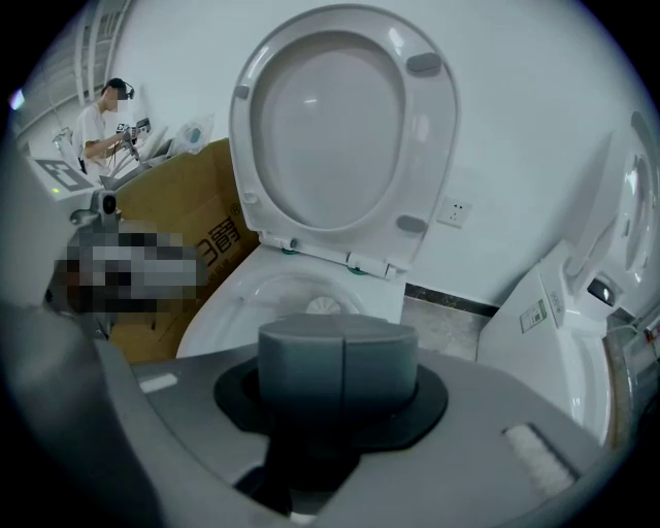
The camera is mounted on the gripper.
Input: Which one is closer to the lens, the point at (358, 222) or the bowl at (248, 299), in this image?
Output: The point at (358, 222)
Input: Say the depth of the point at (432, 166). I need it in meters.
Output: 0.146 meters
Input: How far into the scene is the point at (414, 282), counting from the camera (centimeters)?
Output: 63.5 centimeters
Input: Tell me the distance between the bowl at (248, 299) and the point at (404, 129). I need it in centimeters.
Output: 42.6 centimeters
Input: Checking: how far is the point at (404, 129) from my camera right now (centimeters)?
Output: 13.5 centimeters
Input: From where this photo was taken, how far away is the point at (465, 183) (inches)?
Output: 12.5 inches
